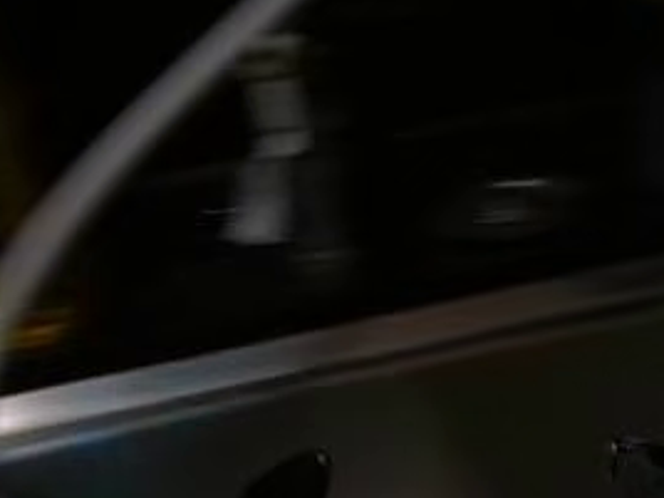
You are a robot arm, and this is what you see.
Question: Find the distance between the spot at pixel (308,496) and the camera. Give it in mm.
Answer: 92 mm or so.

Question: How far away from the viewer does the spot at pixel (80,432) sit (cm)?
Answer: Close to 46 cm.

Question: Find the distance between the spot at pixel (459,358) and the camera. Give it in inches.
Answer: The spot at pixel (459,358) sits about 19 in away.

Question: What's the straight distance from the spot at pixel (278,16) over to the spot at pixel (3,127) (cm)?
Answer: roughly 16 cm

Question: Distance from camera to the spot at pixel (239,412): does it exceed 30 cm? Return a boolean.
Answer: True

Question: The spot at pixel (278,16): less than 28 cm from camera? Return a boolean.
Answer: False

